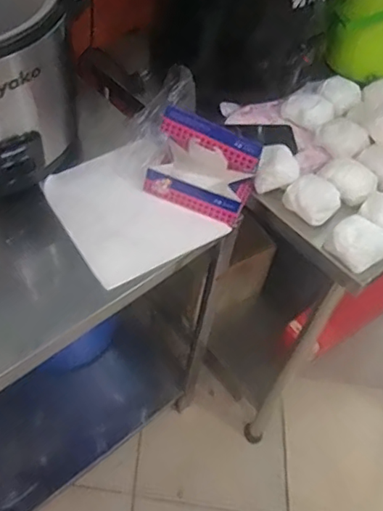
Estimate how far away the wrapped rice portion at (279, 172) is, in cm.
100.4
